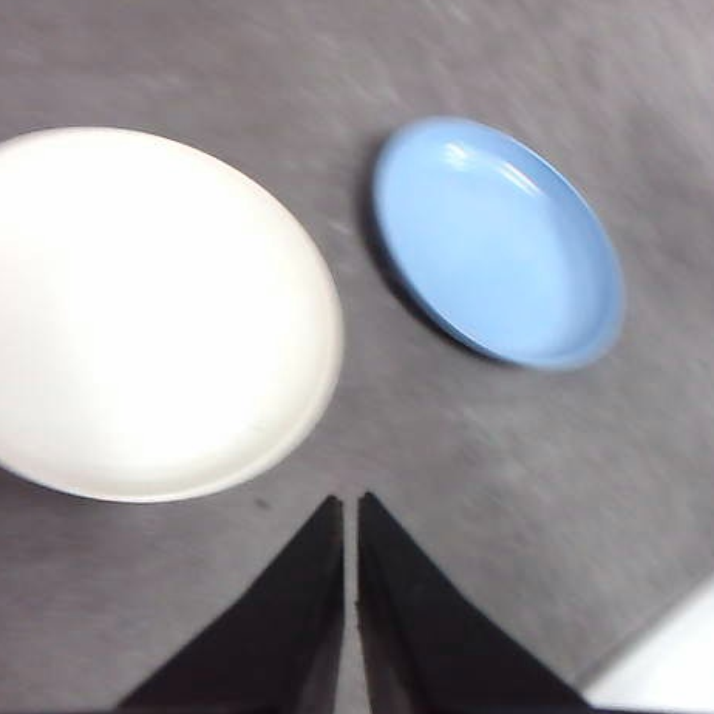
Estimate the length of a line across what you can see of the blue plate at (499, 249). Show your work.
Real size ≈ 20.5 cm
Opposite edges: (390, 139), (603, 352)
Size in pixels = sqrt((603 - 390)^2 + (352 - 139)^2) = 301 px
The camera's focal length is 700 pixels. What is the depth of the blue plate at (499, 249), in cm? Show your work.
Depth = focal length * real size / size in pixels = 700 * 20.5 / 301 = 47.7 cm
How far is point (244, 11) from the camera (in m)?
0.505
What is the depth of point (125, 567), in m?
0.306
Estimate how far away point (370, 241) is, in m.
0.459
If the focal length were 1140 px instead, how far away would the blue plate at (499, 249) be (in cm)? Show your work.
Depth = focal length * real size / size in pixels = 1140 * 20.5 / 301 = 77.6 cm
